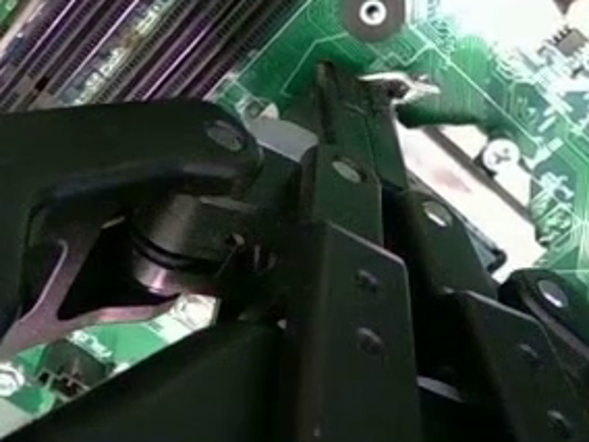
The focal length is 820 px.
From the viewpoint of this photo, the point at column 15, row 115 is 96 millimetres away.
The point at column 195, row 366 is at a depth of 80 millimetres.
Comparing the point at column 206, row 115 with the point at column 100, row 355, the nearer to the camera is the point at column 206, row 115.
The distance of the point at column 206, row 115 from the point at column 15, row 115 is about 28 millimetres.
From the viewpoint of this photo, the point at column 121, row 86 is 151 millimetres away.
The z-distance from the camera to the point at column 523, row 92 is 155 millimetres.
